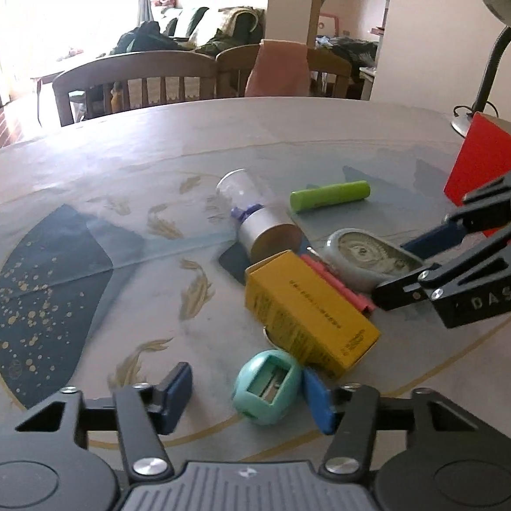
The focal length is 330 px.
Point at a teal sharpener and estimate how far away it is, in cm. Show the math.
Position in the image: (267, 392)
Edge pixels: (248, 418), (286, 352)
Size in the image = sqrt((286 - 248)^2 + (418 - 352)^2) = 76 px
Actual size ≈ 3.4 cm
Depth = focal length * actual size / size in the image = 330 * 3.4 / 76 = 14.8 cm
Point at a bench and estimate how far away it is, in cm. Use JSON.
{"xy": [145, 64], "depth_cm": 66.1}
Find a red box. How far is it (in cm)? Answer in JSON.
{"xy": [487, 162], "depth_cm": 23.8}
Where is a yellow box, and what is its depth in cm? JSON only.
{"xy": [307, 311], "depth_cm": 15.3}
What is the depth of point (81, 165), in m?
0.296
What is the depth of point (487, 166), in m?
0.239
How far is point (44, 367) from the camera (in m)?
0.156
